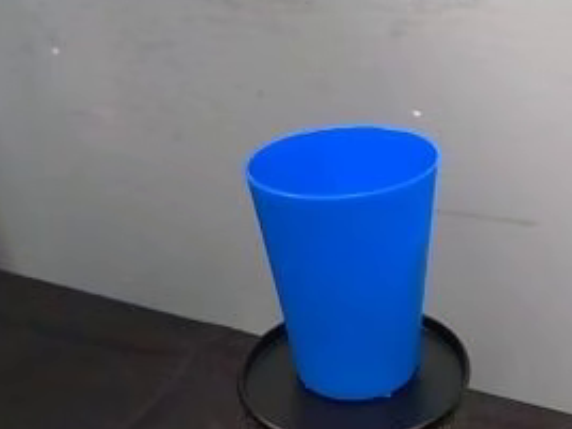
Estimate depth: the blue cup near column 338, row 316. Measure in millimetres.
approximately 271 millimetres
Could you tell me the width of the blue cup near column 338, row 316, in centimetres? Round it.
approximately 5 centimetres
